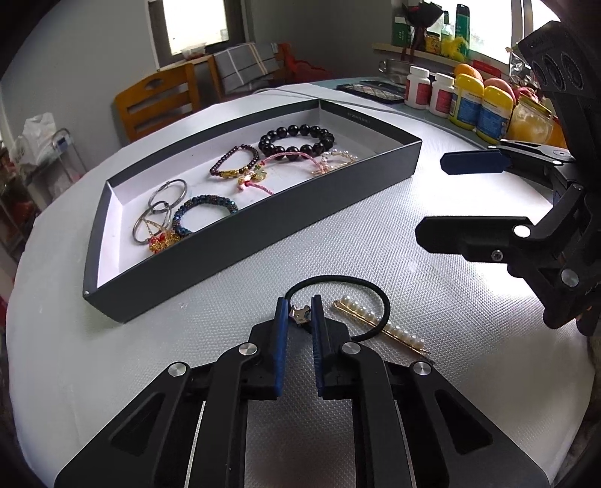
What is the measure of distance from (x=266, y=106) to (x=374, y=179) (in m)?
0.33

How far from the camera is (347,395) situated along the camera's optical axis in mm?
67

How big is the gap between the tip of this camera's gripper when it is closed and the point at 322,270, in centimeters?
2.9

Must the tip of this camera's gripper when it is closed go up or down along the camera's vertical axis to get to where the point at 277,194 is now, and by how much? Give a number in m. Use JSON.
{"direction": "up", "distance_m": 0.066}

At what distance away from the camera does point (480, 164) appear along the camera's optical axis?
0.415ft

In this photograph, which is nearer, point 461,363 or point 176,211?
point 461,363

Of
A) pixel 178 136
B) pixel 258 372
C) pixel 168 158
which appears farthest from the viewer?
pixel 178 136

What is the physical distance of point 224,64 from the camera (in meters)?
0.77

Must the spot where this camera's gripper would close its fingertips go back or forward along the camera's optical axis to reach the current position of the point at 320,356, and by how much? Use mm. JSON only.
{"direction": "back", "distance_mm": 54}

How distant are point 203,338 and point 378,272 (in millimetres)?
116

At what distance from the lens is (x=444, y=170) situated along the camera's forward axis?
0.499ft

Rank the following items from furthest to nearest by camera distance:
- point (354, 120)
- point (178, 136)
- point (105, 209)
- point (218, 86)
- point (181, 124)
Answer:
point (218, 86)
point (181, 124)
point (178, 136)
point (354, 120)
point (105, 209)

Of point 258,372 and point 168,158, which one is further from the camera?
point 168,158

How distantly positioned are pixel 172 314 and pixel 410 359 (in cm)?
14.6

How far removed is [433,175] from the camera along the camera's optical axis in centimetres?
21.0

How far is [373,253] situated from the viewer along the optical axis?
0.497 feet

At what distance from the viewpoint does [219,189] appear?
0.677ft

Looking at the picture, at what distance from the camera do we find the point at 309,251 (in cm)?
15.6

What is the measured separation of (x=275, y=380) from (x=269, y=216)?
0.319 ft

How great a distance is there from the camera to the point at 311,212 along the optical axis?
0.527ft

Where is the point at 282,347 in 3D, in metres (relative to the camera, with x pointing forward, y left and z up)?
(0.084, 0.007, -0.038)

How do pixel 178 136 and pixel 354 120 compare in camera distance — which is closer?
pixel 354 120

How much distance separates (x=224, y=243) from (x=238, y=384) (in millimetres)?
90

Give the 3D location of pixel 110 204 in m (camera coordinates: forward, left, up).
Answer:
(0.179, 0.200, 0.046)

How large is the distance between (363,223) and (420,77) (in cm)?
40.0

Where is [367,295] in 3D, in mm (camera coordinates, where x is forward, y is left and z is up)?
(132, -40, -28)

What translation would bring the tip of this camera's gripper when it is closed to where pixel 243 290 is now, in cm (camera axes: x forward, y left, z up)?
(0.9, 3.5, 0.8)
